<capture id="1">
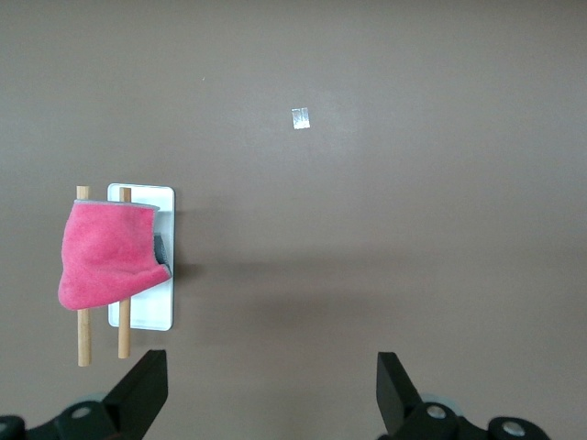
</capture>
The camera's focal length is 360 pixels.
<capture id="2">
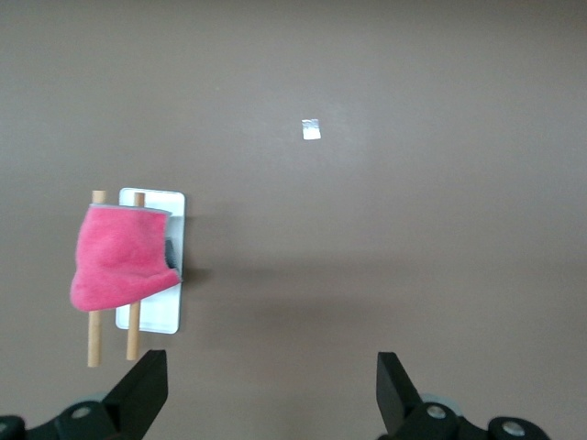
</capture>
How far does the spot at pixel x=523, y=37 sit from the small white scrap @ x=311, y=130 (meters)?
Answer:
0.354 m
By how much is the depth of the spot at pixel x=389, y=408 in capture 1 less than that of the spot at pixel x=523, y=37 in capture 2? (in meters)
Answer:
0.411 m
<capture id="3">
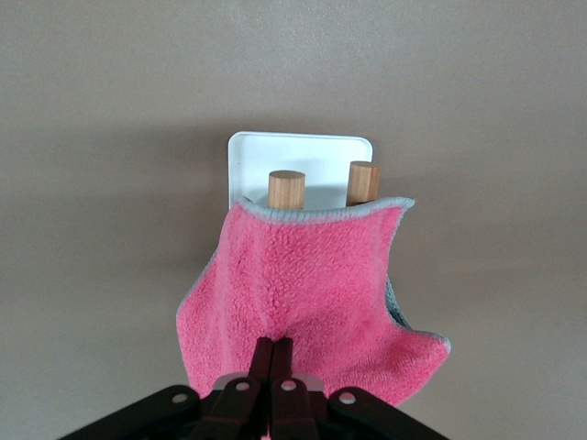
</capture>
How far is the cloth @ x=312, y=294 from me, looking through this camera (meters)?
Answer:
0.161 m
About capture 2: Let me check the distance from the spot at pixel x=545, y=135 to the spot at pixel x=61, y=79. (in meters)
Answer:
0.775 m
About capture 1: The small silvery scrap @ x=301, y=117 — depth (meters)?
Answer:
0.550 m
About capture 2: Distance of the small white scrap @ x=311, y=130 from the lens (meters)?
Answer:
0.564 m
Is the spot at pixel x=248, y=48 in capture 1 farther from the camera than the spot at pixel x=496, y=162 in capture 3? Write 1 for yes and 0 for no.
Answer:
1
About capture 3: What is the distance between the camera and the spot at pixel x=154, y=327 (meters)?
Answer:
0.310 m
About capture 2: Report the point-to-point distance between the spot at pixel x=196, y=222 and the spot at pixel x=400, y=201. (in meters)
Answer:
0.335 m
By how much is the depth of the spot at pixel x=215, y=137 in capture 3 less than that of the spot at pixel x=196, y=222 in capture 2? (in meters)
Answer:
0.328 m
